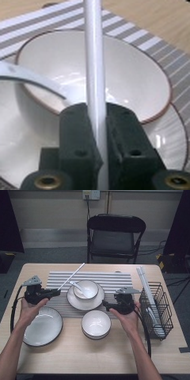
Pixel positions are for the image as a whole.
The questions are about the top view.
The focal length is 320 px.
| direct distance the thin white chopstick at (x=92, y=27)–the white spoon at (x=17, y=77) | 10 centimeters |
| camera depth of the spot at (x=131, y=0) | 55 centimeters |
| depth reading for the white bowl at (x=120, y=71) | 28 centimeters |
